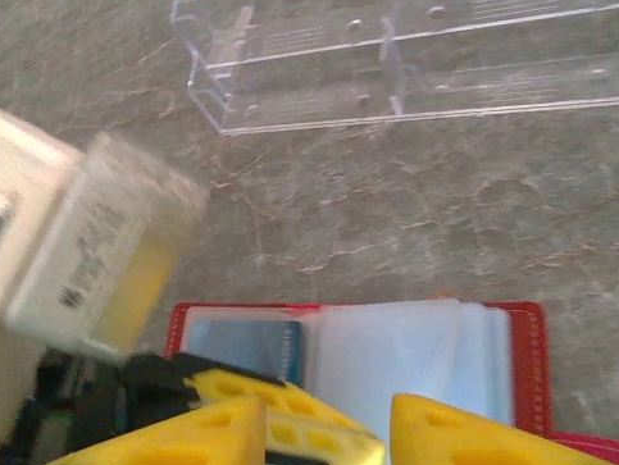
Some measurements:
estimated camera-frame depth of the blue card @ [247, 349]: 21.1 cm
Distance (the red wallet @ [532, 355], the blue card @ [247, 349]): 11.1 cm
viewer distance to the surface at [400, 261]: 20.2 cm
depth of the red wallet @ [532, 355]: 16.5 cm
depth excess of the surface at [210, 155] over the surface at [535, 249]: 8.6 cm
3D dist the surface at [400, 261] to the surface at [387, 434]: 6.6 cm
